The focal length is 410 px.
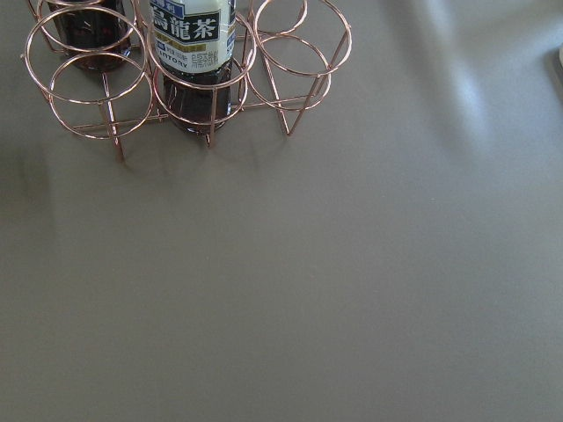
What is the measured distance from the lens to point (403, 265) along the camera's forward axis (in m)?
0.441

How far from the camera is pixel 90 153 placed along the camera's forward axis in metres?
0.400

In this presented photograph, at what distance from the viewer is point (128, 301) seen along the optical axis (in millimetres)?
372

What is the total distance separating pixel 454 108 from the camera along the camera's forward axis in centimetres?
51.3

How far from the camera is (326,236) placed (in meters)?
0.431

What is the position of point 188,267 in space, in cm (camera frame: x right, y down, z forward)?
(-8.9, 5.2, 39.1)

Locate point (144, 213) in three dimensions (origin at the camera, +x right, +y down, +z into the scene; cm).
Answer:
(-13.3, 0.0, 39.6)

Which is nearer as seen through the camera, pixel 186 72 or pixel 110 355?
pixel 186 72

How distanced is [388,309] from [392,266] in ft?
0.150

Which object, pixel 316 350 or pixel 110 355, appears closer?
pixel 110 355

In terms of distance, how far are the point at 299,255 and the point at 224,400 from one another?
152 millimetres

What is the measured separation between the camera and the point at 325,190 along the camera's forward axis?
0.445 meters

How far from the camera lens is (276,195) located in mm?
431

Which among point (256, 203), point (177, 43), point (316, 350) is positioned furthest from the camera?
point (256, 203)

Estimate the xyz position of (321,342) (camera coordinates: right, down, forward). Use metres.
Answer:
(0.039, 0.126, 0.400)

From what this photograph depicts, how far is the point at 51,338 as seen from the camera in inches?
13.81

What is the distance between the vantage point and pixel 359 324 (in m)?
0.413

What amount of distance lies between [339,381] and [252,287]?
122 millimetres

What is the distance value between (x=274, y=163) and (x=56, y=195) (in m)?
0.213

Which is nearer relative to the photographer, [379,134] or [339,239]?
[339,239]

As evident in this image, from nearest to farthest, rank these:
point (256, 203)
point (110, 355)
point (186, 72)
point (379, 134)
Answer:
1. point (186, 72)
2. point (110, 355)
3. point (256, 203)
4. point (379, 134)

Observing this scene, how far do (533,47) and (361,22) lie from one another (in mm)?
260

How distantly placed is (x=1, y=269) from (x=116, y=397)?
151 millimetres
